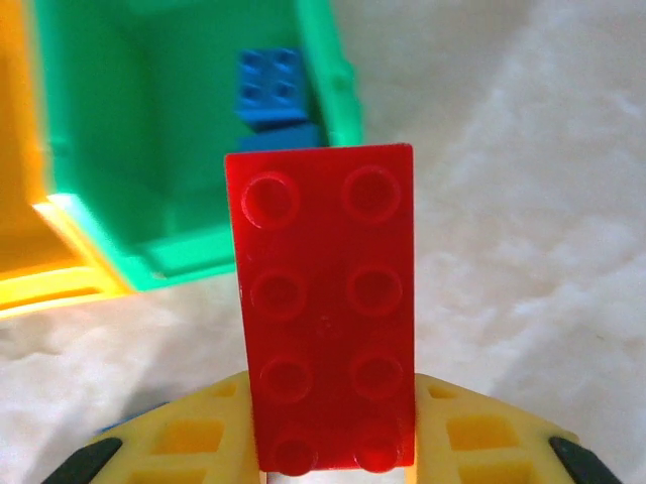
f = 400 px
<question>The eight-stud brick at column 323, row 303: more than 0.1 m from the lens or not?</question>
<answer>no</answer>
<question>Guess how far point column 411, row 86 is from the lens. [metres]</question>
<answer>0.221 m</answer>
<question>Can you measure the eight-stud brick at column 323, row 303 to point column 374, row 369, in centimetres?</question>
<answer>1.7 cm</answer>
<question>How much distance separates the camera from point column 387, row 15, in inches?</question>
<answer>8.9 in</answer>
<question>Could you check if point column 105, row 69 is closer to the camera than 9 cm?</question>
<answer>no</answer>
